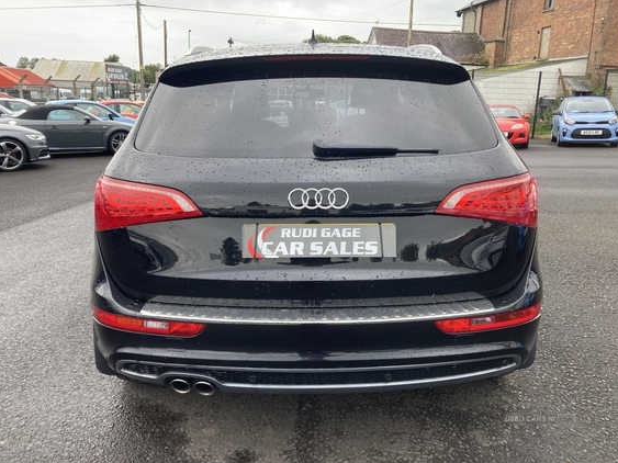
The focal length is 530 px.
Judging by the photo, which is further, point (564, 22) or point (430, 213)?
point (564, 22)

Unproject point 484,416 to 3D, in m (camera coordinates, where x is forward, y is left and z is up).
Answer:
(2.52, -0.84, -0.88)

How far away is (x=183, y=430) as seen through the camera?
2418 millimetres

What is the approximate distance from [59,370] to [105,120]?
13060 millimetres

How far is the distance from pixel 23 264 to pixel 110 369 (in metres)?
3.18

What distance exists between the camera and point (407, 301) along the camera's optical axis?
202 centimetres

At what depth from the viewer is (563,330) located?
11.3 ft

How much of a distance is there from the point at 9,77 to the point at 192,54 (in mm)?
46014

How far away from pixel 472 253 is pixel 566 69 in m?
28.9

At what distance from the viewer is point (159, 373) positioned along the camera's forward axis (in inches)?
82.6

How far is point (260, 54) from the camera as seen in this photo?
230 cm

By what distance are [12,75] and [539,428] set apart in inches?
1951

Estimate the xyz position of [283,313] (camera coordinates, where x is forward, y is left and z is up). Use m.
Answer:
(1.99, 0.09, -0.31)

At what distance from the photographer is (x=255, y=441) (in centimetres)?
235

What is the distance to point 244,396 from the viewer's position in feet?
8.87

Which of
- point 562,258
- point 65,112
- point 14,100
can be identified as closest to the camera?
point 562,258

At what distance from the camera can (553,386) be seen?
109 inches

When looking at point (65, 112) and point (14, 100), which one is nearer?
point (65, 112)

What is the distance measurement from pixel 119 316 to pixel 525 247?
1635mm

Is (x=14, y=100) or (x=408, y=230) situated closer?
(x=408, y=230)

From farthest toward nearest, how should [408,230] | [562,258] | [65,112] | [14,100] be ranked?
1. [14,100]
2. [65,112]
3. [562,258]
4. [408,230]

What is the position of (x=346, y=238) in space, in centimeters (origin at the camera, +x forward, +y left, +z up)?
(198, -14, -3)

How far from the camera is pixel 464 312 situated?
2.02 metres
